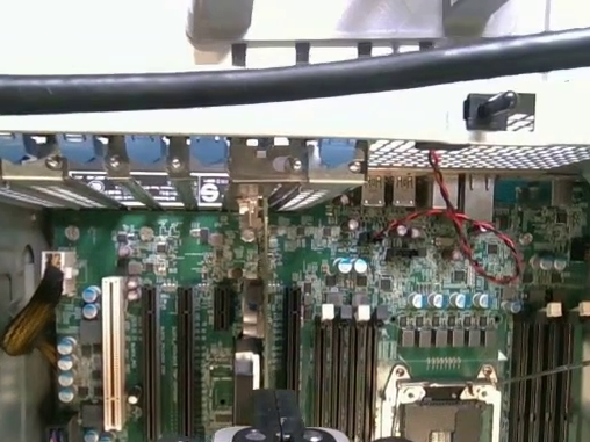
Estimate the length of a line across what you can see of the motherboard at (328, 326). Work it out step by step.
Actual span ≈ 31.4 cm
Edges: (57, 313), (577, 339)
Span in pixels = √((577 - 57)² + (339 - 313)²) = 521 px
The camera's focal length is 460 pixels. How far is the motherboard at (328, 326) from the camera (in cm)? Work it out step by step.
Distance from the camera = focal length · actual span / span in pixels = 460 · 31.4 / 521 = 27.7 cm
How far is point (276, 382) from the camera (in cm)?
27.1
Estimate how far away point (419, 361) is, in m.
0.276
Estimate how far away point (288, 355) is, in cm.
26.5
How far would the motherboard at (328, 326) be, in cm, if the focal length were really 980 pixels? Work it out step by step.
Distance from the camera = focal length · actual span / span in pixels = 980 · 31.4 / 521 = 59.1 cm
